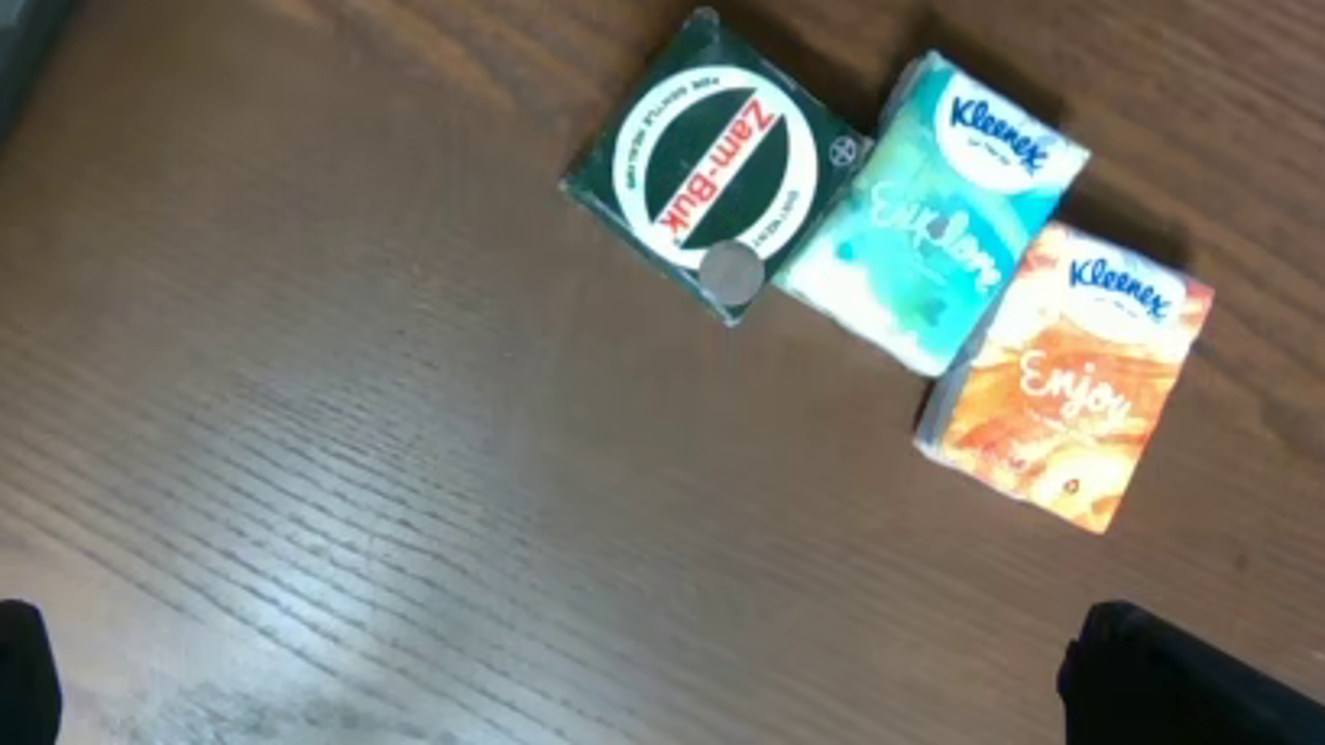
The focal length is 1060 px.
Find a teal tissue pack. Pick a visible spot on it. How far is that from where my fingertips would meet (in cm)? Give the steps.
Where the fingertips would meet: pixel (537, 666), depth ~ 9.5 cm
Teal tissue pack: pixel (905, 263), depth ~ 28.0 cm
Forward = object depth - fingertip depth = 28.0 - 9.5 = 18.5 cm
Right of the fingertips ~ 9.6 cm
Down from the fingertips ~ -4.2 cm
Straight-line distance = sqrt(forward**2 + right**2 + down**2) = sqrt(18.5**2 + 9.6**2 + (-4.2)**2) = 21.3 cm
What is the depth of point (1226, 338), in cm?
31.0
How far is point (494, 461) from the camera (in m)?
0.316
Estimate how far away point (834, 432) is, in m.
0.314
